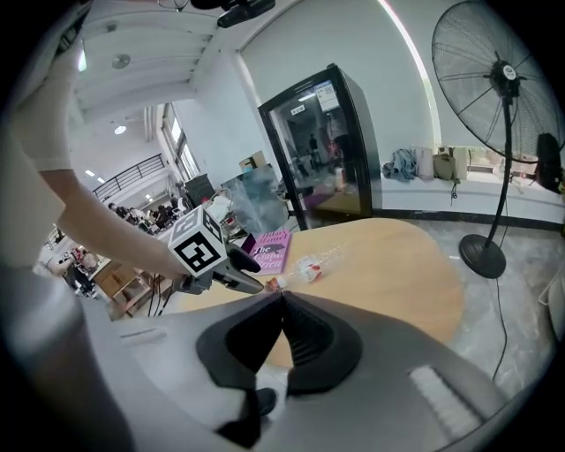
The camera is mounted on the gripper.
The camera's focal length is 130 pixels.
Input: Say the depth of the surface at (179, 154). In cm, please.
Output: ~385.2 centimetres.
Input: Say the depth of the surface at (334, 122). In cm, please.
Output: ~39.4 centimetres.
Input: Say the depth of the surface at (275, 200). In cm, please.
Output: ~165.2 centimetres.
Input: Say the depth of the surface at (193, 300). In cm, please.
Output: ~43.9 centimetres.
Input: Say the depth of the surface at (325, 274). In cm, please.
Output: ~37.0 centimetres.
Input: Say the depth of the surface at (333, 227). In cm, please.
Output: ~55.5 centimetres.
